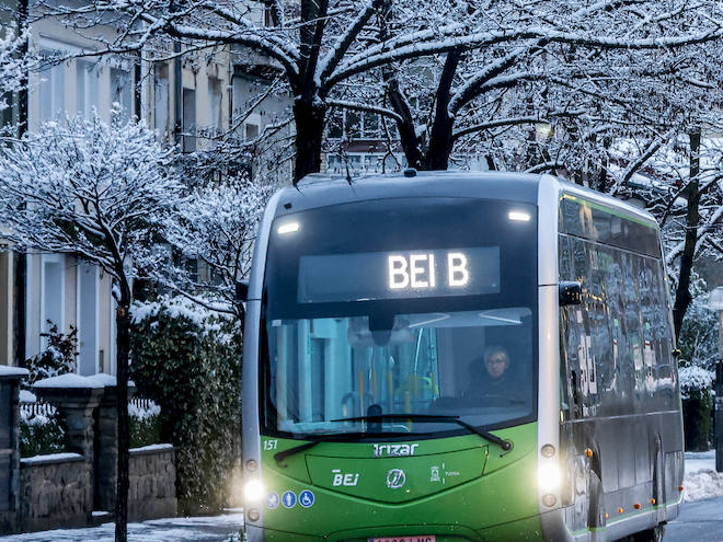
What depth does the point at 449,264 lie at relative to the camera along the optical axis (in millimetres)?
17568

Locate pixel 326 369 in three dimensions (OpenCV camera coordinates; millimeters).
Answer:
(-283, 812, 17485)

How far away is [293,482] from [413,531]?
3.53ft

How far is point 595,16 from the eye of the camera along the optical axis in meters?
23.8

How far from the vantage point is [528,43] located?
23902 millimetres

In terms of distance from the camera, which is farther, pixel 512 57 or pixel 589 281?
pixel 512 57

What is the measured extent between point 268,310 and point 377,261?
3.26ft

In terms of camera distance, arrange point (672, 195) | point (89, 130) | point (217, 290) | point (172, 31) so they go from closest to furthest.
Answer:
1. point (172, 31)
2. point (89, 130)
3. point (217, 290)
4. point (672, 195)

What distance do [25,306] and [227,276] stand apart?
17.7 feet

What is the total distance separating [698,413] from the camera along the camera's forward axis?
62.4m

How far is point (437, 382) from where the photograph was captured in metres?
17.3

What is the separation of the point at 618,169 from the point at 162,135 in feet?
28.6

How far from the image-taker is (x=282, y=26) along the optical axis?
2135 centimetres

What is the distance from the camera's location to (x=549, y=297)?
57.2ft

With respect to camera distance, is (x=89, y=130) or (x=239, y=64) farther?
(x=239, y=64)

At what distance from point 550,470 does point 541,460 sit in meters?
0.11

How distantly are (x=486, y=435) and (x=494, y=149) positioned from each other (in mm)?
17450

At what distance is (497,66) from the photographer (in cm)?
2461

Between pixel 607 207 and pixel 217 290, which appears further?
pixel 217 290

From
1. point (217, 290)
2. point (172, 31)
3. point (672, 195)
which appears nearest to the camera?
point (172, 31)

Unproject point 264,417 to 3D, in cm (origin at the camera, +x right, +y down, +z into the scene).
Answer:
(-80, 121, 1758)

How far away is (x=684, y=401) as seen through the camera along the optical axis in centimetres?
6454

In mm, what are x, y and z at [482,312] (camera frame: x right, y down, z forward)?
(998, 343, 17454)
